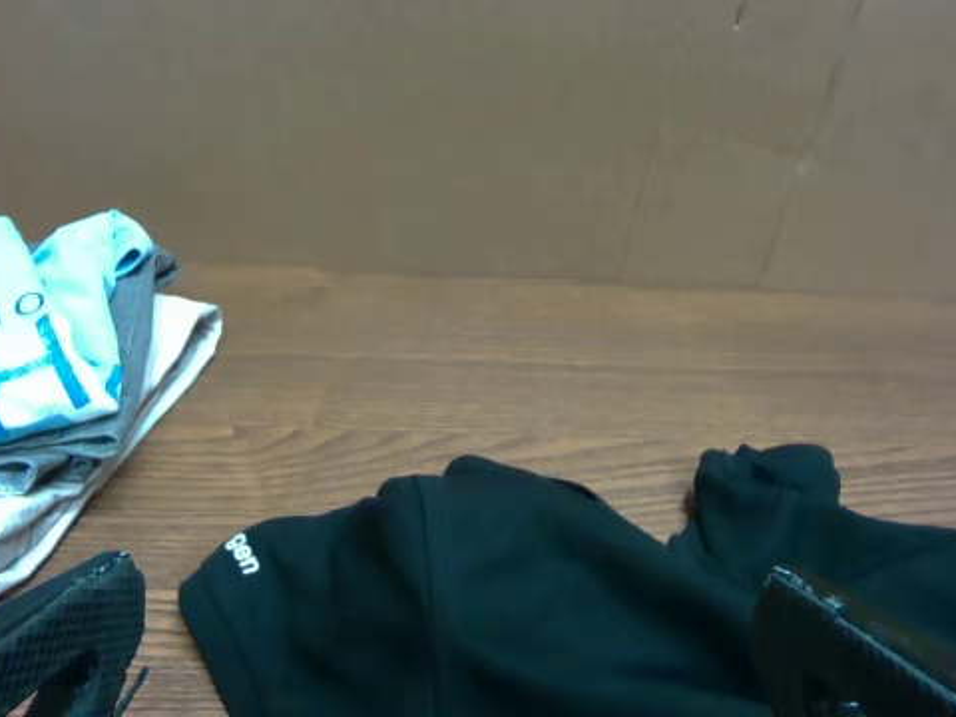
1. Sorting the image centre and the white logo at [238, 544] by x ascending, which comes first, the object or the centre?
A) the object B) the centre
A
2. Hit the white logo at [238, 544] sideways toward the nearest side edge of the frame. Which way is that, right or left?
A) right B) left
B
